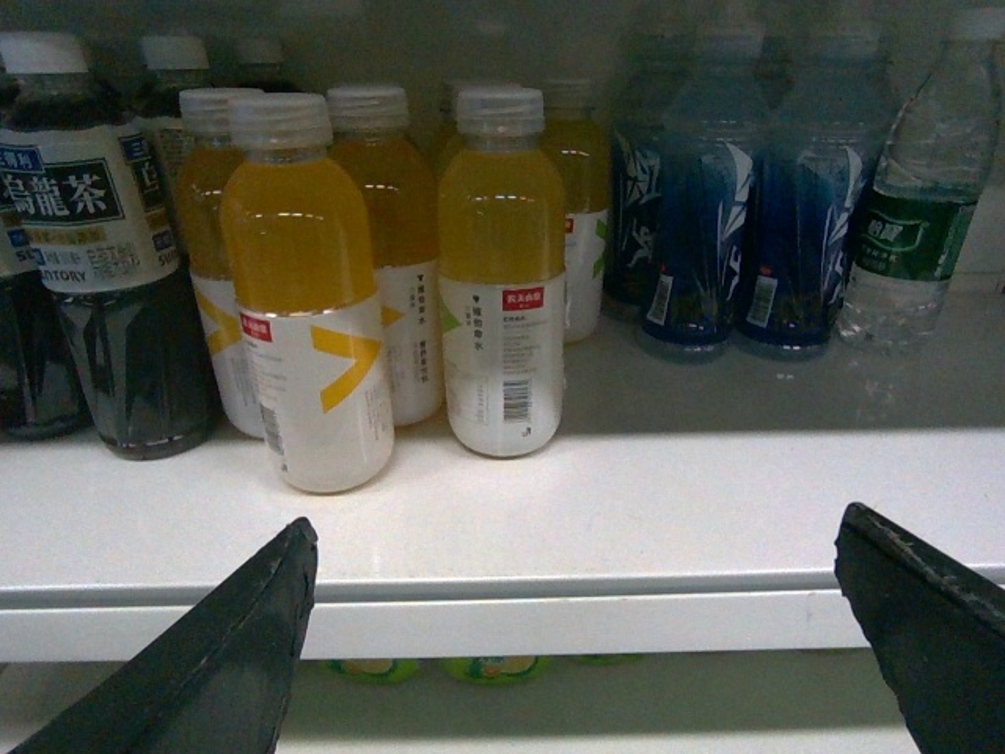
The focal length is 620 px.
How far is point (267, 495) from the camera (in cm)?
32.4
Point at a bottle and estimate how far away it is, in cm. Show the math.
Pixel: (500, 187)
Edges: (501, 87), (501, 456)
Size in pixels = 456 − 87 = 369 px
True size ≈ 18.8 cm
Distance from the camera = focal length × true size ÷ size in pixels = 620 × 18.8 ÷ 369 = 31.6 cm
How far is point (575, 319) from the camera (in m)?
0.473
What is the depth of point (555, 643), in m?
0.284
